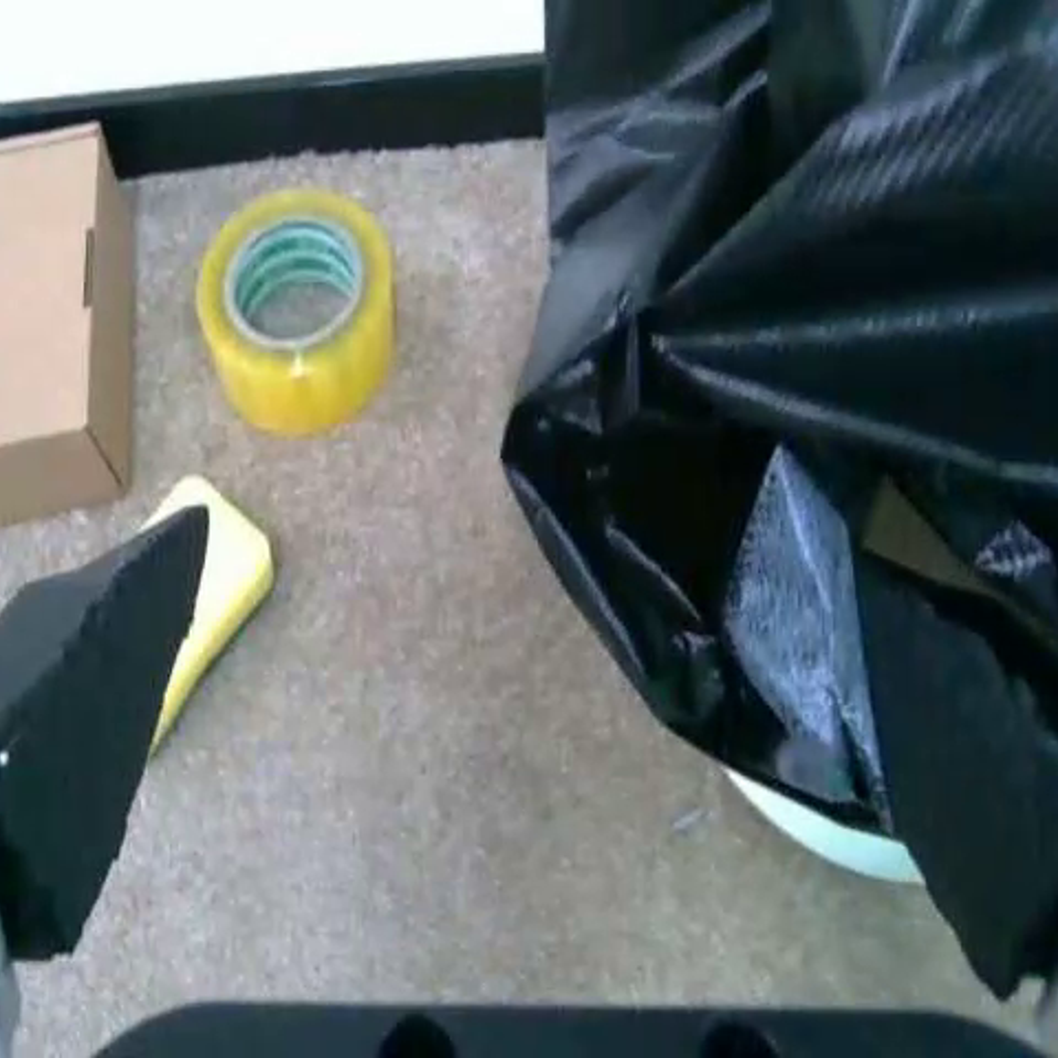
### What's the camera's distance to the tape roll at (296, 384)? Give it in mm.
432 mm.

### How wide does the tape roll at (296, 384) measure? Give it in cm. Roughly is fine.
12 cm.

